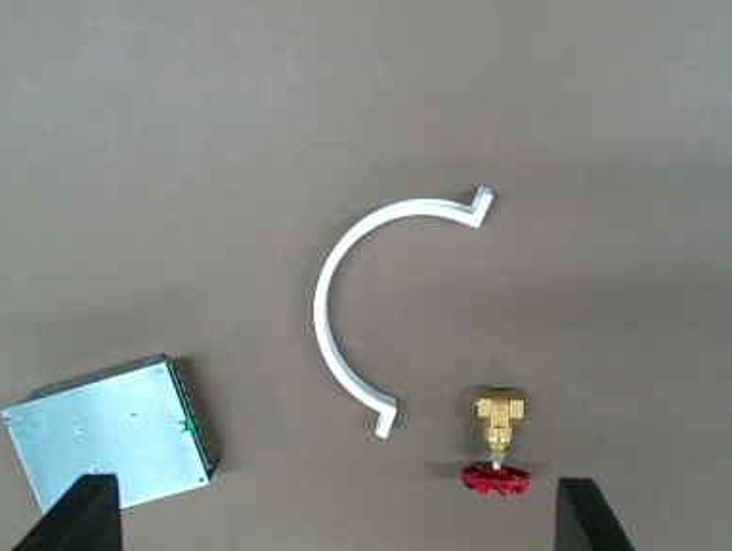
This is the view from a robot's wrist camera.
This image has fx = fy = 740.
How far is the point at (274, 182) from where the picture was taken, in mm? Around 547 millimeters
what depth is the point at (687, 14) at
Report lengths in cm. Around 51.2 centimeters
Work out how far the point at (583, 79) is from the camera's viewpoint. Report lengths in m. Around 0.524 meters
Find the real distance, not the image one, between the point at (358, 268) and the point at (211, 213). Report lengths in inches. Around 4.6 inches
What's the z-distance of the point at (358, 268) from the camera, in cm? Around 55.7 centimeters
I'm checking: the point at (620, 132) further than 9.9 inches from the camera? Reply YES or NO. YES
